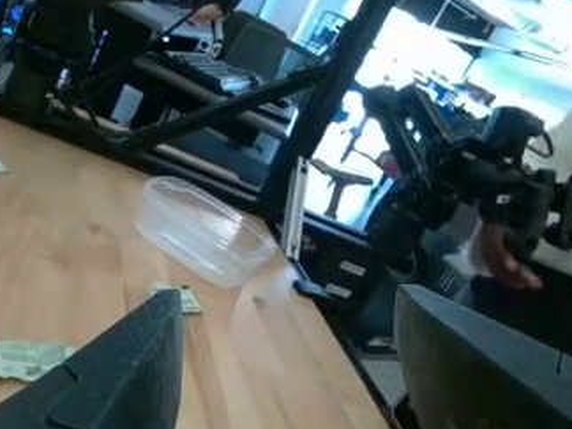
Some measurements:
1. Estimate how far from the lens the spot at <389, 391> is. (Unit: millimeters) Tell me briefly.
The spot at <389, 391> sits 536 mm from the camera.
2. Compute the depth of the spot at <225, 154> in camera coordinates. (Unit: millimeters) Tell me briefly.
The spot at <225, 154> sits 991 mm from the camera.
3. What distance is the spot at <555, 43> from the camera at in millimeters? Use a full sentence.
In this image, the depth of the spot at <555, 43> is roughly 4891 mm.
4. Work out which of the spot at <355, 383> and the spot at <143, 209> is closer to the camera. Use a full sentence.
Between the spot at <355, 383> and the spot at <143, 209>, the one more in the foreground is the spot at <355, 383>.
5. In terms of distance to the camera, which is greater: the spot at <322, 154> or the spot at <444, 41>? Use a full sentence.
As for the spot at <322, 154> and the spot at <444, 41>, the farther away is the spot at <444, 41>.
